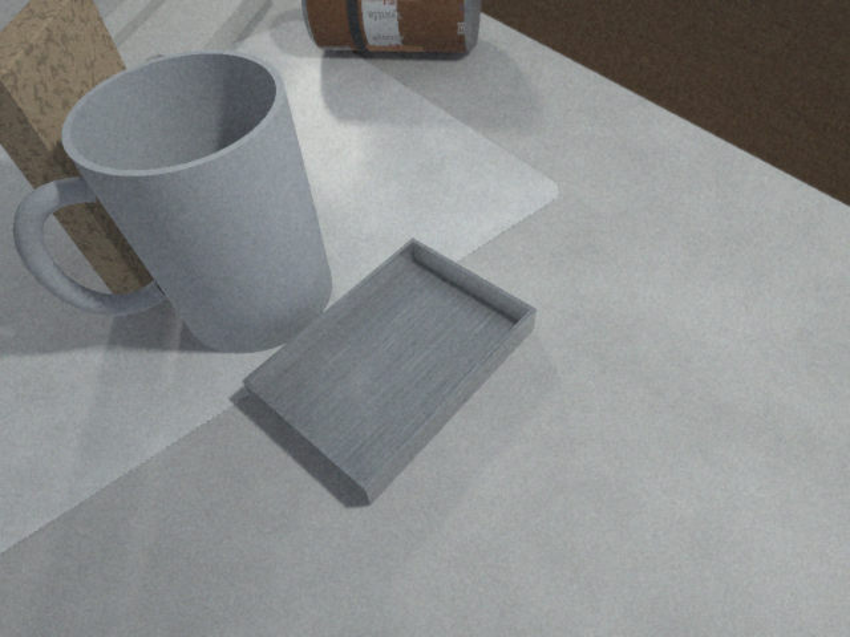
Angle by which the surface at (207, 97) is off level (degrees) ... 89
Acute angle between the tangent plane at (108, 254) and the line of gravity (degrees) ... 0
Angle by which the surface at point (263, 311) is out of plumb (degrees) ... 2
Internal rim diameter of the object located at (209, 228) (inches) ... 3.0
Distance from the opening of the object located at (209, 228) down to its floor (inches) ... 4.2
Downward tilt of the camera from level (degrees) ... 52
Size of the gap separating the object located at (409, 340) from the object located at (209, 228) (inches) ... 0.4
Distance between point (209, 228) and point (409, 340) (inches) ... 4.1
